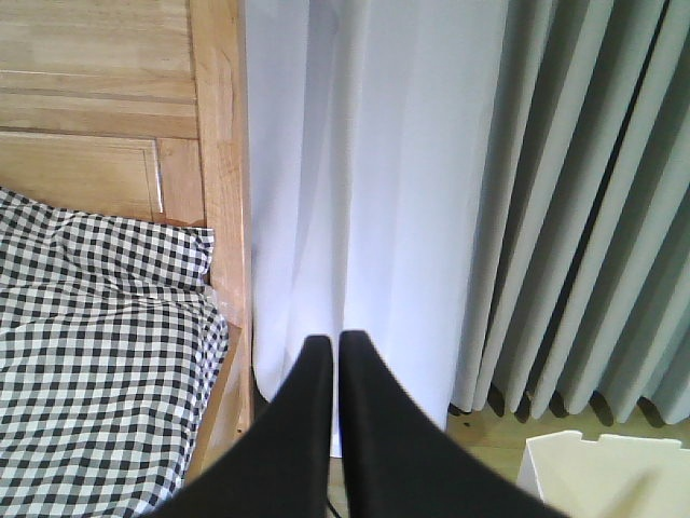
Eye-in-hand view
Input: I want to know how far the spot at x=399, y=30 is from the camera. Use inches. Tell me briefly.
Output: The spot at x=399, y=30 sits 32 inches from the camera.
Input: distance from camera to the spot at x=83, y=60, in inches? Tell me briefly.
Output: From the viewpoint of this photo, the spot at x=83, y=60 is 30 inches away.
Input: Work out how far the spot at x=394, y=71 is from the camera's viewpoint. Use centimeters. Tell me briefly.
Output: The depth of the spot at x=394, y=71 is 84 centimeters.
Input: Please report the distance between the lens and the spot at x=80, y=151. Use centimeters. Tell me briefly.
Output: In camera coordinates, the spot at x=80, y=151 has a depth of 81 centimeters.
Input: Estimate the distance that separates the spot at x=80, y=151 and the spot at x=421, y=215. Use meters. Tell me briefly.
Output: The estimated distance from the spot at x=421, y=215 to the spot at x=80, y=151 is 0.56 meters.
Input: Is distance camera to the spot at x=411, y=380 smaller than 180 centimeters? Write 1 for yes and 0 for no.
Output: 1
